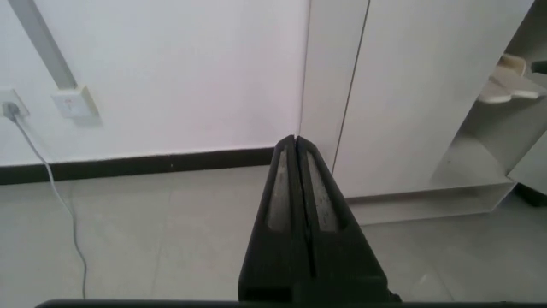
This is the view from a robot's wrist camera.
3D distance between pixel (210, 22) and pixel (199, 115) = 227 mm
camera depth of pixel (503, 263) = 664 mm
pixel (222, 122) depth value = 732 mm
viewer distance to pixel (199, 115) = 708 mm
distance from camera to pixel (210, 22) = 578 mm
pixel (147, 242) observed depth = 666 mm
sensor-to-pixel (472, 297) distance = 588 mm
